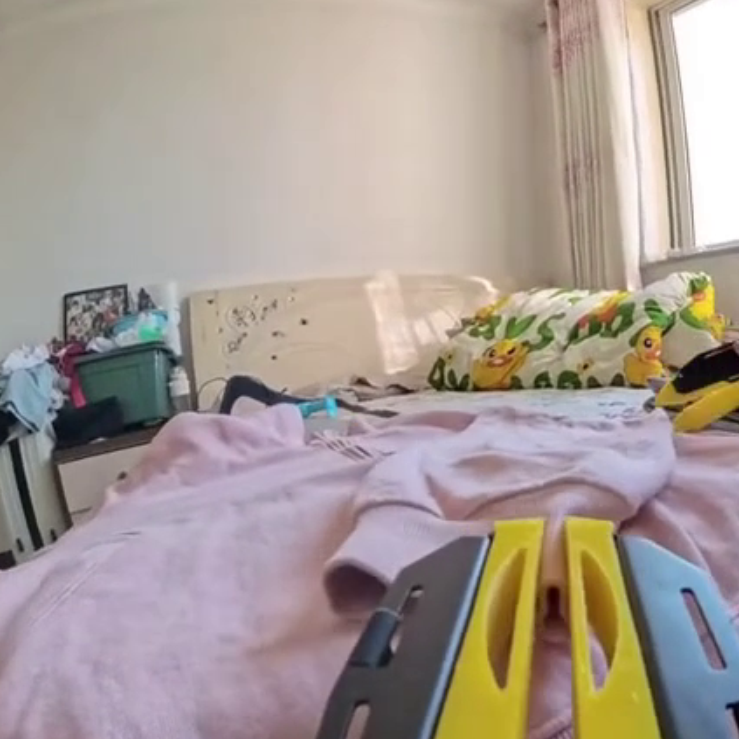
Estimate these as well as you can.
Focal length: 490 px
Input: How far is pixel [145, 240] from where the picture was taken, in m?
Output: 2.95
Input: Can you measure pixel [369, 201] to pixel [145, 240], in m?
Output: 1.38
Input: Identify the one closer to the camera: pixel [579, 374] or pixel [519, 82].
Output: pixel [579, 374]
